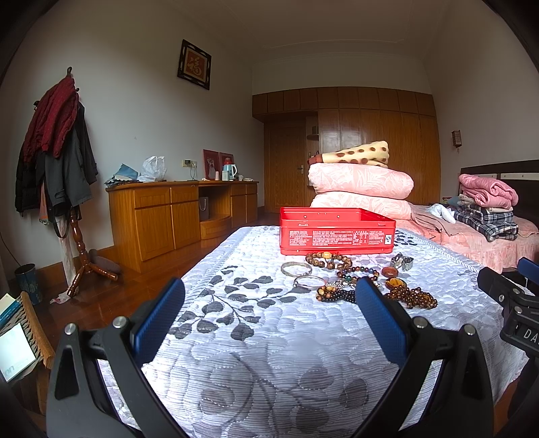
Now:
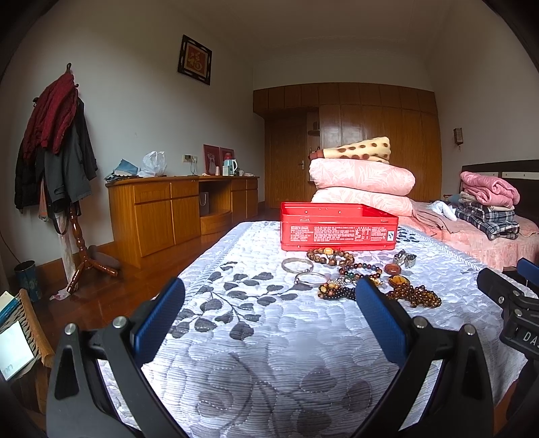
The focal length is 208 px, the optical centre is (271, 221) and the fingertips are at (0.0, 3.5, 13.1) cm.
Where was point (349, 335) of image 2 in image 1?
[346, 336]
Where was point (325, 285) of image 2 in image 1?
[323, 288]
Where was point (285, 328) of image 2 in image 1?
[284, 329]
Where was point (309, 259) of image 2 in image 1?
[308, 263]
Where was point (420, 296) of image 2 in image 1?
[417, 298]
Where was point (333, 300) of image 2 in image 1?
[331, 302]
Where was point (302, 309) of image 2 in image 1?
[300, 311]
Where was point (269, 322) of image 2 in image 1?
[269, 323]
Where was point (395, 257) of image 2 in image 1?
[392, 260]
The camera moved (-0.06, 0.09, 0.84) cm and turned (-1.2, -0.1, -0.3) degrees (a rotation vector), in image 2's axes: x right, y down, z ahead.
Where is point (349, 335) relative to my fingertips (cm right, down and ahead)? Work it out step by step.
Match in image 1: (346, 336)
Lens distortion: too large to triangulate
Estimated depth: about 15.5 cm
Right of the camera: about 6.9 cm
Down from the camera: about 10.2 cm
From the fingertips = (right, down, depth) - fingertips = (6.9, 10.2, 15.5) - (0.0, 3.5, 13.1) = (6.9, 6.7, 2.4) cm
Is that point where the fingertips would close? no
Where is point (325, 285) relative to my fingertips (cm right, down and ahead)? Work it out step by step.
Match in image 1: (323, 288)
Lens distortion: small
Corrected for the turn = (323, 288) rotated by (1.2, 0.1, 0.3) degrees = (323, 284)
Parallax in x = 323 - 325 = -2 px, too small to triangulate
Estimated depth: about 23.0 cm
Right of the camera: about 6.4 cm
Down from the camera: about 7.5 cm
From the fingertips = (right, down, depth) - fingertips = (6.4, 7.5, 23.0) - (0.0, 3.5, 13.1) = (6.4, 4.0, 9.9) cm
Is that point where the fingertips would close? no
